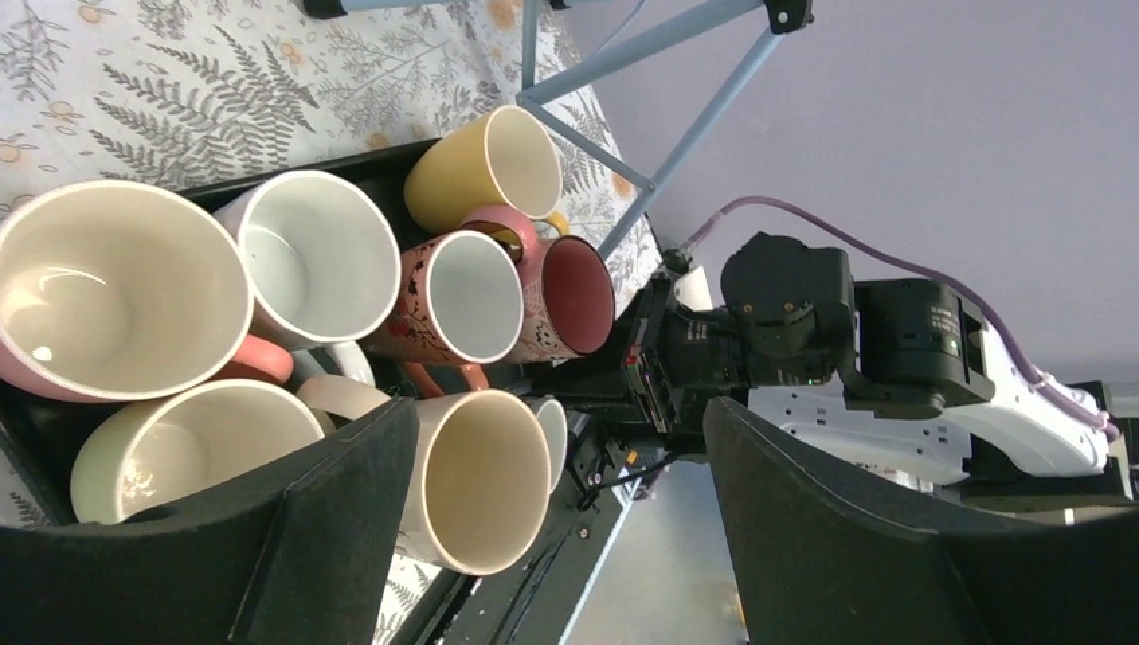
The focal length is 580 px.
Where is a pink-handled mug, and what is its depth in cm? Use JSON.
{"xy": [563, 274], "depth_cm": 41.3}
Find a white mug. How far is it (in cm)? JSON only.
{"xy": [176, 444], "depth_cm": 29.7}
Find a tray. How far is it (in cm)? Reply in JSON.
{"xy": [44, 426], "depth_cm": 26.1}
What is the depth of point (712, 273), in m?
0.849
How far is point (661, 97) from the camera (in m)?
0.729
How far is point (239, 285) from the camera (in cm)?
24.3
